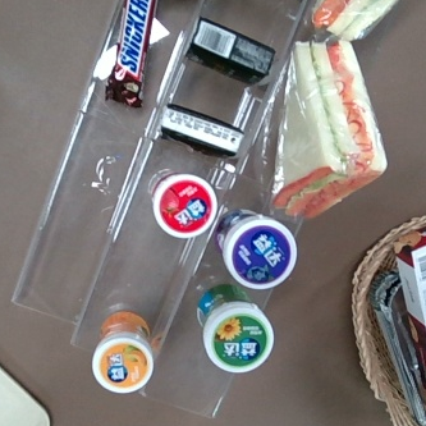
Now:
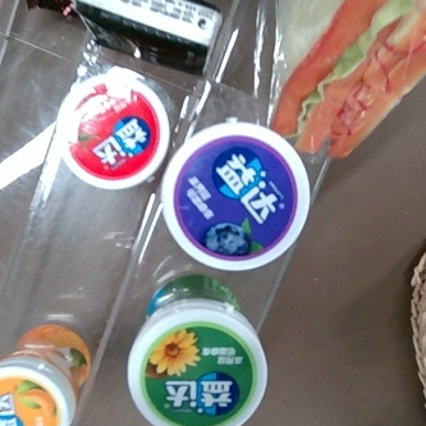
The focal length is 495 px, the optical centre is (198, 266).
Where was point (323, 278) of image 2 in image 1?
[294, 278]
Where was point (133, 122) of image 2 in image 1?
[197, 201]
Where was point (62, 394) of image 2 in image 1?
[149, 353]
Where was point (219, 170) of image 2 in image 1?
[254, 242]
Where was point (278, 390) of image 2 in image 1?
hidden
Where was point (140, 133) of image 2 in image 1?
[201, 207]
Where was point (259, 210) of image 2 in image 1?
[272, 260]
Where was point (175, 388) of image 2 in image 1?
[228, 346]
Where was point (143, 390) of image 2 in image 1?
[213, 348]
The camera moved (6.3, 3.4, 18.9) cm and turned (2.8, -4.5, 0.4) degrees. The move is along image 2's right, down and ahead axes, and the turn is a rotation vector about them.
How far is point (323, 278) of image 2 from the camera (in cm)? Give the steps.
In image 1: (294, 278)
Lens distortion: small
Without the rotation = (294, 278) rotated by (-2.8, 4.5, -0.4) degrees = (336, 302)
Parallax in y = 302 - 278 = 24 px
Pixels from centre = 302 - 266 = 36 px
Depth = (focal length * move down - pixels from centre * move ahead) / parallax = (495 * 3.4 - 36 * 18.9) / 24 = (1683 - 680.4) / 24 = 1002.6 / 24 = 41.8 cm
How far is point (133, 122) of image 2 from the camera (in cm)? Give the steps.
In image 1: (197, 201)
Lens distortion: small
Without the rotation = (197, 201) rotated by (-2.8, 4.5, -0.4) degrees = (235, 225)
Parallax in y = 225 - 122 = 103 px
Pixels from centre = 225 - 266 = -41 px
Depth = (focal length * move down - pixels from centre * move ahead) / parallax = (495 * 3.4 - (-41) * 18.9) / 103 = (1683 - (-774.9)) / 103 = 2457.9 / 103 = 23.9 cm
